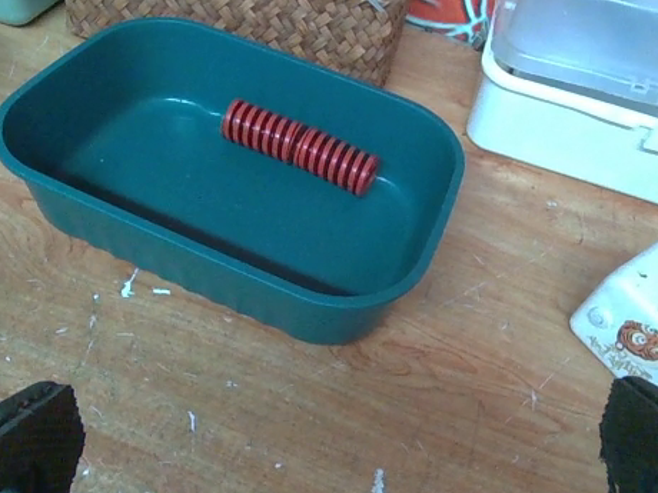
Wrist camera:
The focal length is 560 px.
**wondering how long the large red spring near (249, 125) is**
The maximum extent of the large red spring near (249, 125) is roughly 10.8cm.

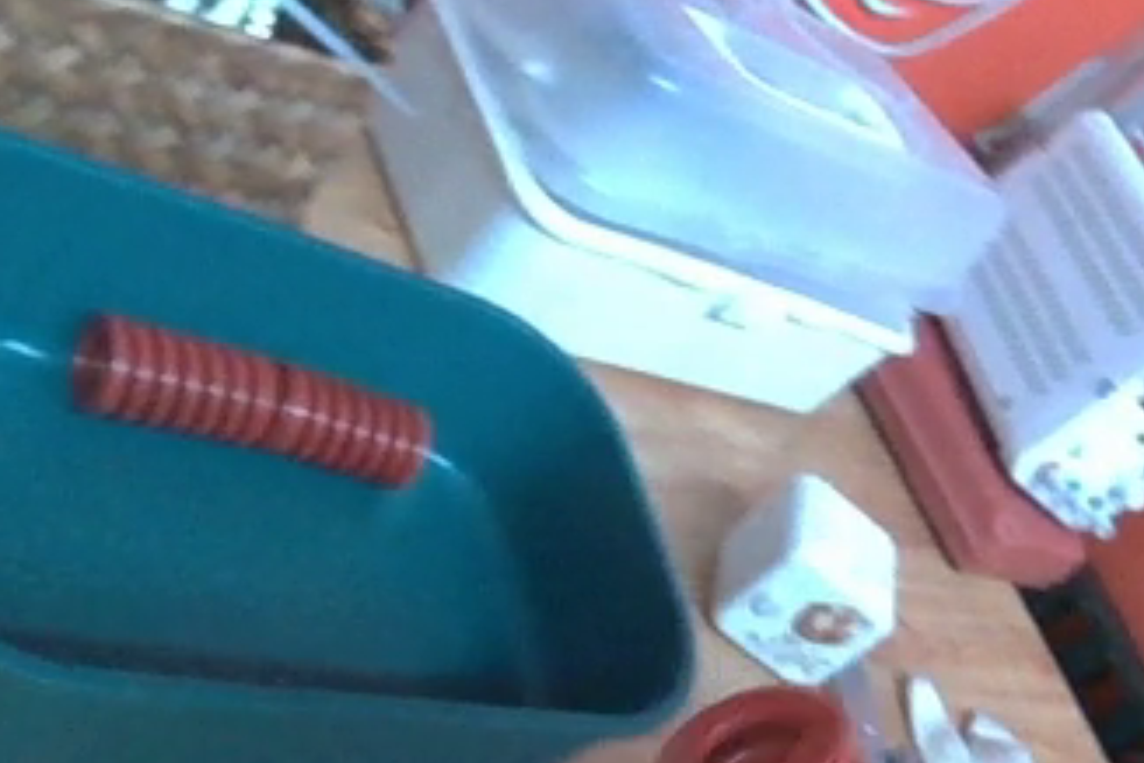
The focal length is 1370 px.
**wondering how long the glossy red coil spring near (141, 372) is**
The maximum extent of the glossy red coil spring near (141, 372) is roughly 10.9cm.

